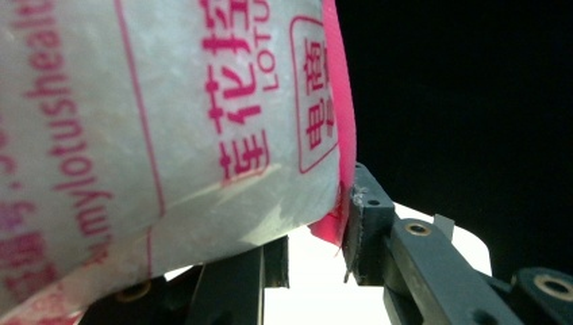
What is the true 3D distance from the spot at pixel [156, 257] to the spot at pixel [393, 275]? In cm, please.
5.6 cm
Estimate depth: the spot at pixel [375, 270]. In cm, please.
8.2 cm
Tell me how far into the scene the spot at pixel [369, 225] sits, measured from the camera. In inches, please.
3.0 in
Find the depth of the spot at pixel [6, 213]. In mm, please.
39 mm
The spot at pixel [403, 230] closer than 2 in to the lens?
no
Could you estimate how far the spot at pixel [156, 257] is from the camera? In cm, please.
5.5 cm
